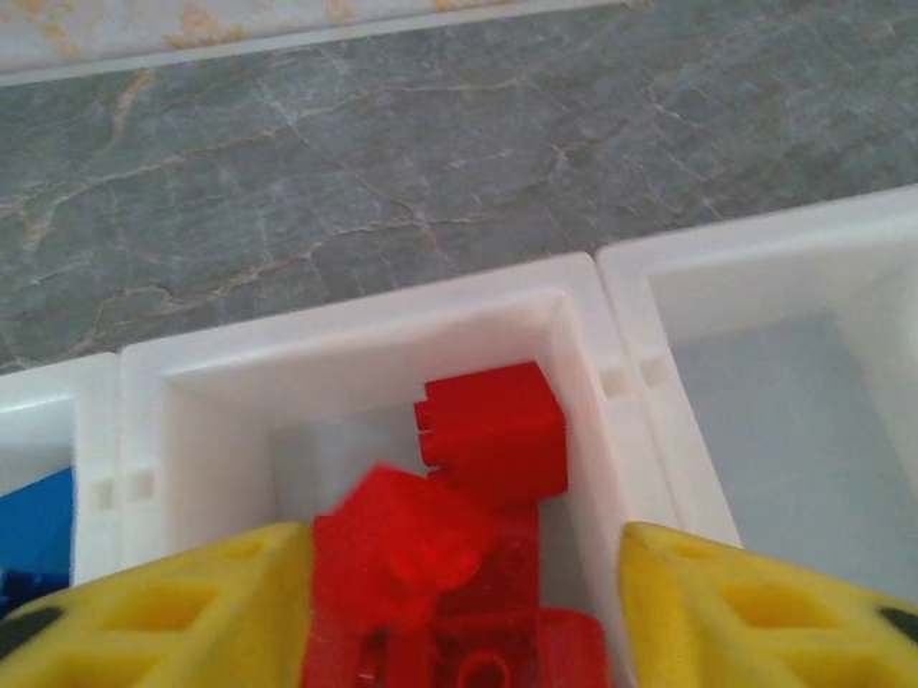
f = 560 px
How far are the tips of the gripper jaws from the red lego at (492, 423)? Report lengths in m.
Roughly 0.072m.
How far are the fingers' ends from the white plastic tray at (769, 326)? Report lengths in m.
Roughly 0.177m.
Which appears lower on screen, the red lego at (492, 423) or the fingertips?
The fingertips.
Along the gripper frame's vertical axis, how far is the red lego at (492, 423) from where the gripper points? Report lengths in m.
Down 0.022m.
